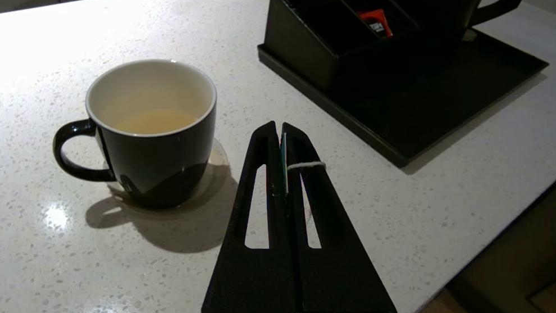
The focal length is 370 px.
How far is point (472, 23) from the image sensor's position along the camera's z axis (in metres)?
0.538

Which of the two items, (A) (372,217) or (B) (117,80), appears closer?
(B) (117,80)

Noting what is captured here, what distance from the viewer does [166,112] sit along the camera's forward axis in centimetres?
29.5

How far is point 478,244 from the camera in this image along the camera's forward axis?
0.329 meters

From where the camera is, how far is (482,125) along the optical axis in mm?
453

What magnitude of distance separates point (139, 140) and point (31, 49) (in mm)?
319

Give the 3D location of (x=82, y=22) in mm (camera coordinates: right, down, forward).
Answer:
(-271, -186, 485)

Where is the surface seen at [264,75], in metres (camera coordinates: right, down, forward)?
(-0.018, -0.100, 0.457)

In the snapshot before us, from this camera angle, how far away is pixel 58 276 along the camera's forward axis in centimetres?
24.4

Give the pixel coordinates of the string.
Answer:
(305, 165)

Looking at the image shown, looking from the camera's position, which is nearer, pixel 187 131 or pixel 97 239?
pixel 187 131

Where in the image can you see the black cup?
[151,134]

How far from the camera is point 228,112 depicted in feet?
1.299

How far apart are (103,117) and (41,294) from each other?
0.127m

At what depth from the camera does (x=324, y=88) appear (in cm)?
41.5

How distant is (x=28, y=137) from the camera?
32.8 cm

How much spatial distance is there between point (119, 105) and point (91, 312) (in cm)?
14.7

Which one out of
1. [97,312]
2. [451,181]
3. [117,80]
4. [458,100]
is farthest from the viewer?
[458,100]

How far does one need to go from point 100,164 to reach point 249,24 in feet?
1.069
